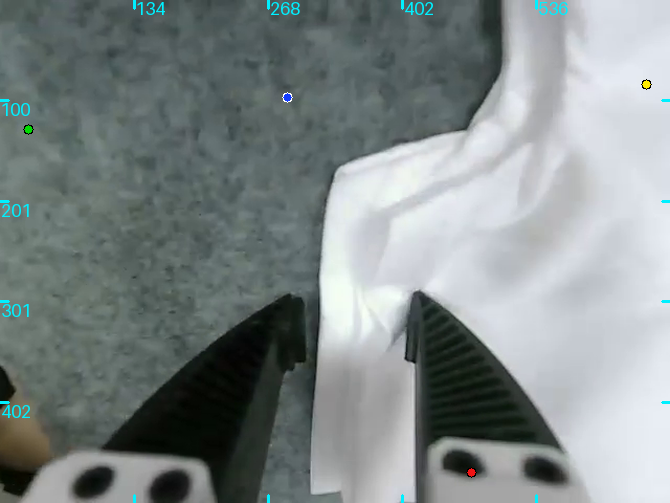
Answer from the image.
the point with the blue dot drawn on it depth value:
3.9 in
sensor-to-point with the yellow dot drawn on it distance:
3.7 in
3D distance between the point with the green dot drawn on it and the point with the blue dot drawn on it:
2.2 in
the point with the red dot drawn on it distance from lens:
3.0 in
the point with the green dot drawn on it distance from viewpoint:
4.1 in
